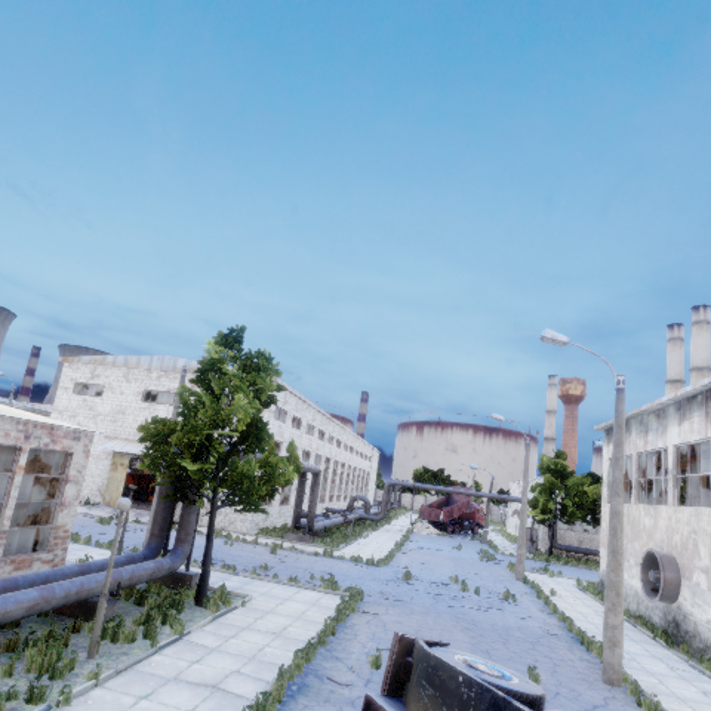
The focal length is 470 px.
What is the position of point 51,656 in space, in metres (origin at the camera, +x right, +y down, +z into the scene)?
(-6.30, 6.26, 9.05)

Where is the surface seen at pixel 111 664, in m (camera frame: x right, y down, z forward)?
(-5.30, 6.73, 9.55)

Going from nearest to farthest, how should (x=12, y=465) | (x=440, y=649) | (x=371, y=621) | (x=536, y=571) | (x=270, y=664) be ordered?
(x=440, y=649) → (x=270, y=664) → (x=12, y=465) → (x=371, y=621) → (x=536, y=571)

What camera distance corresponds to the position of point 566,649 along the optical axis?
15.7m

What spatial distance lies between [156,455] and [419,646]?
1119cm

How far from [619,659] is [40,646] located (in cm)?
1470

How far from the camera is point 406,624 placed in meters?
15.8

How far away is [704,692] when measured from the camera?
13.4 m

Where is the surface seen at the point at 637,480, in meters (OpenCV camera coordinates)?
(14.36, 6.57, 24.39)

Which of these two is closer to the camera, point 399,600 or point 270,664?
point 270,664

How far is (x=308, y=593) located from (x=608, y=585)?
34.9ft

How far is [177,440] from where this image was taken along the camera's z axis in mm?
14292

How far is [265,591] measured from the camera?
17.4 meters

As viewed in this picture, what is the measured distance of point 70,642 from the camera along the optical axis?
10.3 meters

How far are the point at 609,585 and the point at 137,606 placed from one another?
46.0ft

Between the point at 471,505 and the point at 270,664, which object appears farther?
the point at 471,505

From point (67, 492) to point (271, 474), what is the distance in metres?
6.53

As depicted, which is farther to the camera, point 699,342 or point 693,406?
point 699,342

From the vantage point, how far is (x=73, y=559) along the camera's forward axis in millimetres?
18031

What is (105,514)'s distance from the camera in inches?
1242

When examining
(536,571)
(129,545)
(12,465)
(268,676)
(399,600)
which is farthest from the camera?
(536,571)

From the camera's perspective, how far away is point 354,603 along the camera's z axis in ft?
53.8

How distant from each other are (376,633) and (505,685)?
11156mm
